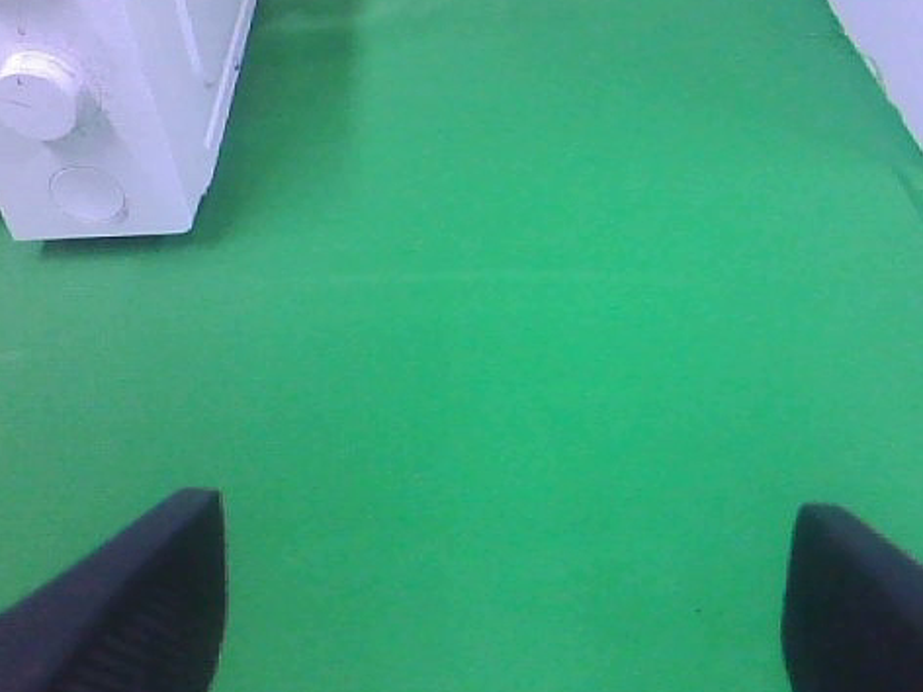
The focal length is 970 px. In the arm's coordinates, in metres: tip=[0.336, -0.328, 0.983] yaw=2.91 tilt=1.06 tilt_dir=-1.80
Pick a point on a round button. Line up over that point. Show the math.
Round button: pixel (88, 194)
Where the gripper would land: below the picture
Error right in the picture ≈ -0.209 m
Error up in the picture ≈ 0.312 m
Picture right, in the arm's axes = (cos(yaw), sin(yaw)) = (cos(2.91), sin(2.91)) = (-0.973, 0.230)
Picture up, in the arm's axes = (-sin(yaw), cos(yaw)) = (-0.230, -0.973)
Move = error right * picture right + error up * picture up = -0.209 * (-0.973, 0.230) + 0.312 * (-0.230, -0.973) = (0.132, -0.352) m
Target = tip + move = (0.336, -0.328) + (0.132, -0.352) = (0.468, -0.680) m
Distance to move = sqrt(0.132^2 + (-0.352)^2) = 0.376 m
Already lined up (within 0.02 m)? 0.376 >= 0.02, so no
